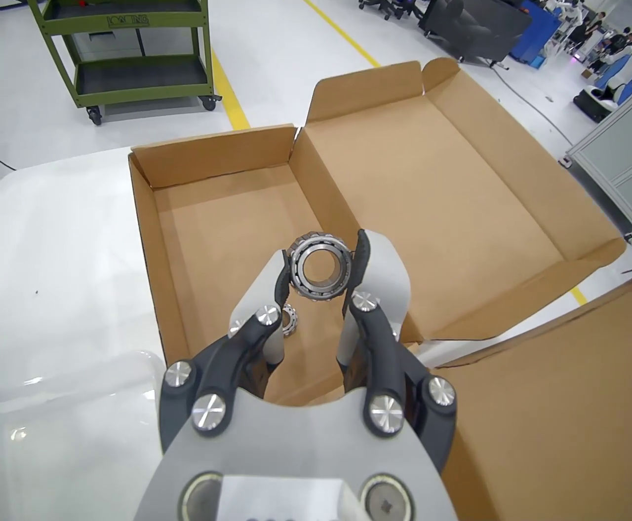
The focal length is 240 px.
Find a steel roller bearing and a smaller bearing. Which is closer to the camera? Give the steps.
Steel roller bearing: at (310, 243), depth ≈ 12.5 cm
Smaller bearing: at (293, 322), depth ≈ 25.9 cm
Comparison: 12.5 < 25.9
Closer to the camera: steel roller bearing
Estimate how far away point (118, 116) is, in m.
1.195
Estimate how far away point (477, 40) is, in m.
2.307
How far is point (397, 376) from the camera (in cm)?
6.5
